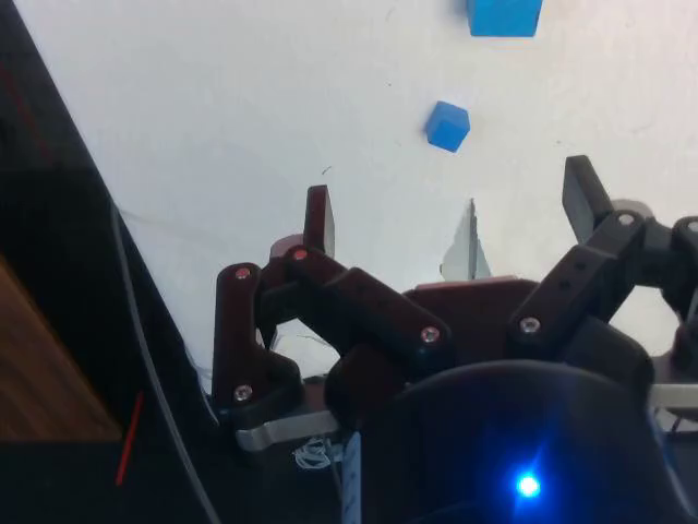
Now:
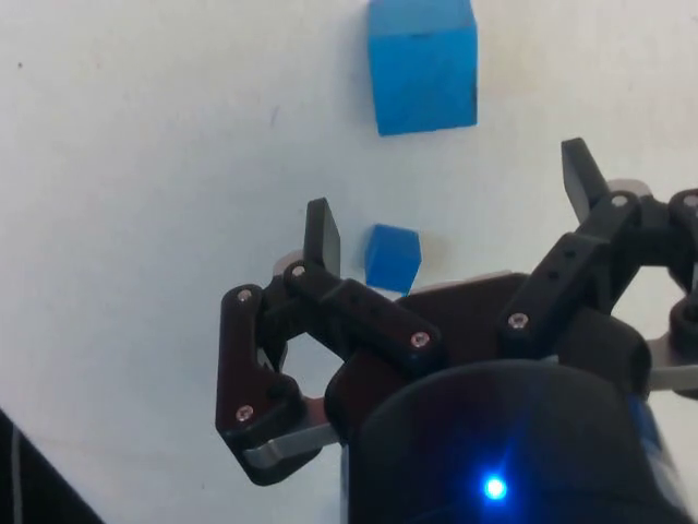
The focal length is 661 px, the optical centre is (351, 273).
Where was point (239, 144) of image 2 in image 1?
[359, 30]
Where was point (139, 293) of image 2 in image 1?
[255, 134]
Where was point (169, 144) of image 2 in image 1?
[310, 24]
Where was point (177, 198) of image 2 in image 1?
[304, 64]
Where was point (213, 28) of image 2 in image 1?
out of view
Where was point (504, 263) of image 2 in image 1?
[520, 141]
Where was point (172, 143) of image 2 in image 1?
[312, 23]
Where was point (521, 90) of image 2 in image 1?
[558, 17]
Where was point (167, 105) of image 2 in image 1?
out of view
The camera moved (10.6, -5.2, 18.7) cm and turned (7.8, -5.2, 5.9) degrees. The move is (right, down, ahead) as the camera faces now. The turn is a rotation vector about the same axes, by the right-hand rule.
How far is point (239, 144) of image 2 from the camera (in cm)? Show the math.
Match in image 1: (359, 30)
Lens distortion: small
With the camera's turn undone = (359, 30) rotated by (-7.8, 5.2, -5.9) degrees = (398, 125)
Parallax in x = 398 - 239 = 159 px
Pixels from centre = 398 - 351 = 47 px
Depth = (focal length * move right - pixels from centre * move ahead) / parallax = (661 * 10.6 - 47 * 18.7) / 159 = (7006.6 - 878.9) / 159 = 6127.7 / 159 = 38.5 cm
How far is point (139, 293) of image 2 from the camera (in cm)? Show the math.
Match in image 1: (255, 134)
Lens distortion: small
With the camera's turn undone = (255, 134) rotated by (-7.8, 5.2, -5.9) degrees = (308, 234)
Parallax in x = 308 - 139 = 169 px
Pixels from centre = 308 - 351 = -43 px
Depth = (focal length * move right - pixels from centre * move ahead) / parallax = (661 * 10.6 - (-43) * 18.7) / 169 = (7006.6 - (-804.1)) / 169 = 7810.7 / 169 = 46.2 cm
